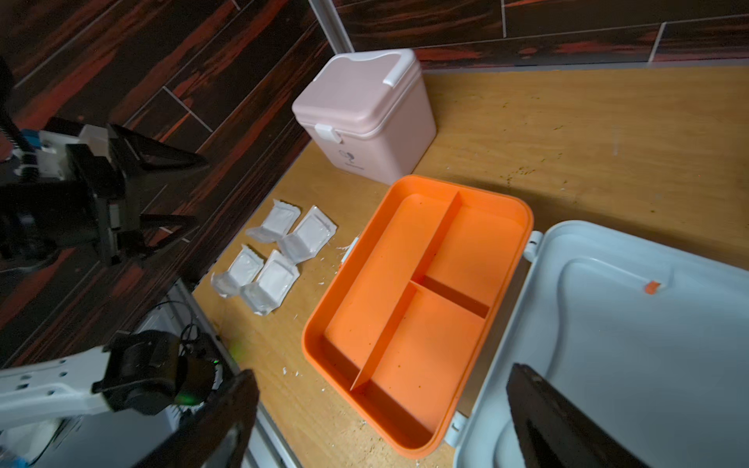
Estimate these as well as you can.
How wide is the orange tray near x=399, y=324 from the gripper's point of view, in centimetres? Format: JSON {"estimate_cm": 15.9}
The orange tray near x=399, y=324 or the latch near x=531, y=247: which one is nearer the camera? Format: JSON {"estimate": "latch"}
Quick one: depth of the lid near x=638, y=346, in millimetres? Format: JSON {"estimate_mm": 189}
